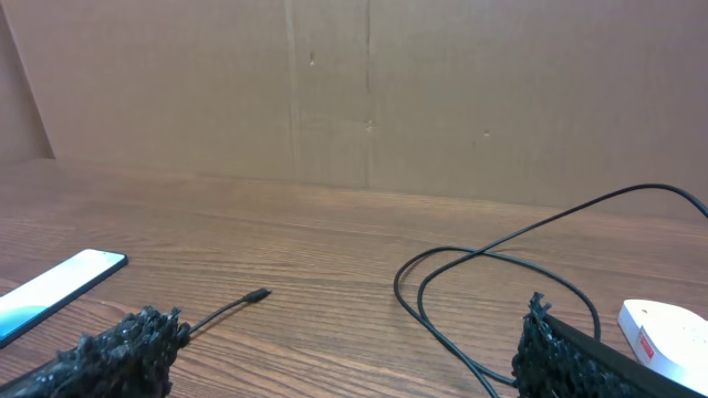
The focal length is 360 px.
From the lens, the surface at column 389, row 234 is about 511 mm away.
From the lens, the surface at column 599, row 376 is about 67 mm away.
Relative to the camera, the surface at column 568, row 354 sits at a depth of 75 mm.
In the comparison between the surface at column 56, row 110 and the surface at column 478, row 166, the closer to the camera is the surface at column 478, row 166.
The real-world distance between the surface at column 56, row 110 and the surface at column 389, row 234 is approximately 857 mm.
